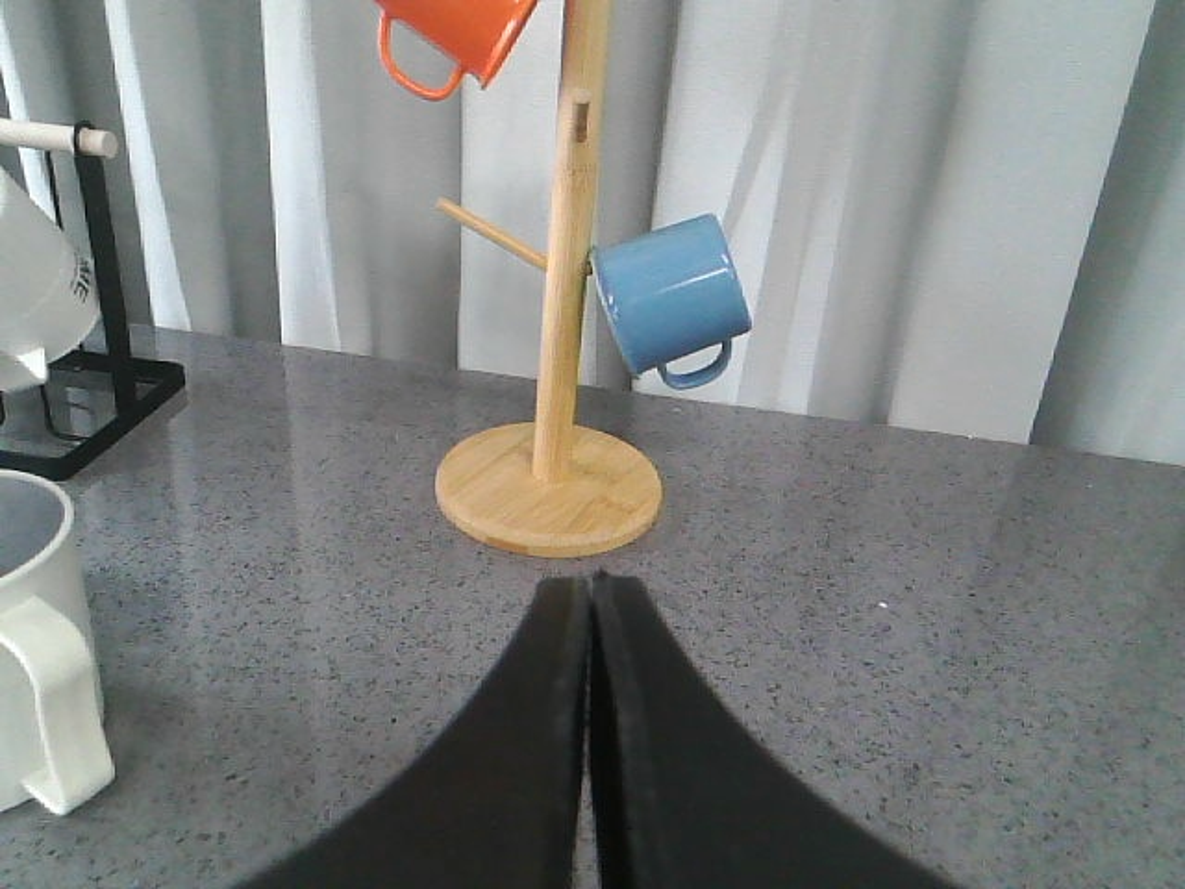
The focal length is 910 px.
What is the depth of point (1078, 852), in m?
0.346
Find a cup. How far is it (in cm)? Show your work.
Position in the image: (56, 758)
Opposite edges: (57, 488), (57, 813)
Span in the image = 813 - 488 = 325 px
Physical span ~ 11.2 cm
Depth = focal length * physical span / span in the image = 910 * 11.2 / 325 = 31.4 cm
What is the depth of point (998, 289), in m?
0.591
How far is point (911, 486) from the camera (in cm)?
57.8
